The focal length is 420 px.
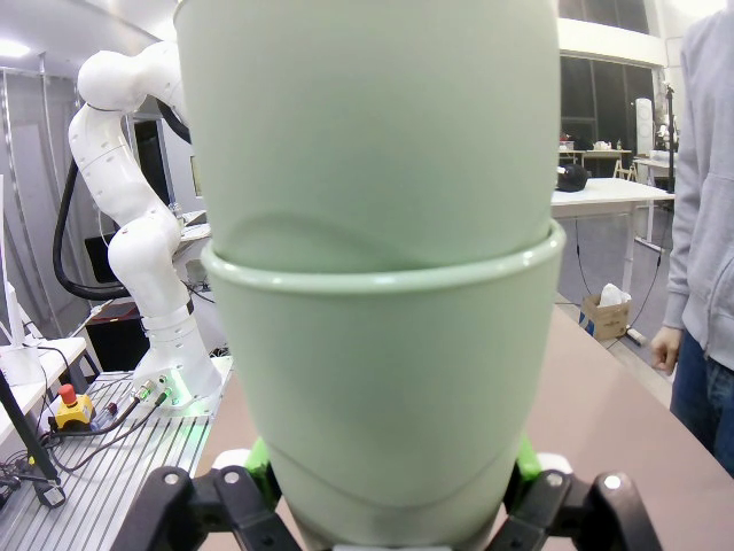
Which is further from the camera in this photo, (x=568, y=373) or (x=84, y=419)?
(x=84, y=419)

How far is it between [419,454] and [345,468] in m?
0.015

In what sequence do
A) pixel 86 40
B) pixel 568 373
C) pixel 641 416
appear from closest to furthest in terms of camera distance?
pixel 641 416 → pixel 568 373 → pixel 86 40

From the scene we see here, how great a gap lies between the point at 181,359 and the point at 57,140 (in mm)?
4238

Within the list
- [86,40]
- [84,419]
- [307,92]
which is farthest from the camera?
[86,40]

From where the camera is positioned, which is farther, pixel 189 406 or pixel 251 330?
pixel 189 406

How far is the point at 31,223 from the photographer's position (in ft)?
9.411

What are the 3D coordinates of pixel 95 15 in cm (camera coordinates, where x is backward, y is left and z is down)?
(-251.0, 243.5, -244.1)

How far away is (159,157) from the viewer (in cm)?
436.3

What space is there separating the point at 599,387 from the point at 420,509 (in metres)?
0.518

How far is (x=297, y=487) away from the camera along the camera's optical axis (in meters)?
0.087

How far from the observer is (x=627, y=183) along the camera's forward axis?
6.650 ft

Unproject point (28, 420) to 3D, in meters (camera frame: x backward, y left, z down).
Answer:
(-0.681, 0.783, 0.306)

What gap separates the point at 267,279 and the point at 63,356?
1.097 meters

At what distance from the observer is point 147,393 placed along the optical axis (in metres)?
0.764

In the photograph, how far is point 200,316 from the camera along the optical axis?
2.421m

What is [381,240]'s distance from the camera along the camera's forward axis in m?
0.058

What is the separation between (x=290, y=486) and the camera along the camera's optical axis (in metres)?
0.090

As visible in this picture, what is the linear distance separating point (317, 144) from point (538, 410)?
0.512m

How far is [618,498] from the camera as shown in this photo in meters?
0.077

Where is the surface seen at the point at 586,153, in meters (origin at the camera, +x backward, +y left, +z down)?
(-5.202, -3.207, -1.968)

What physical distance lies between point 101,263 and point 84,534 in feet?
8.098
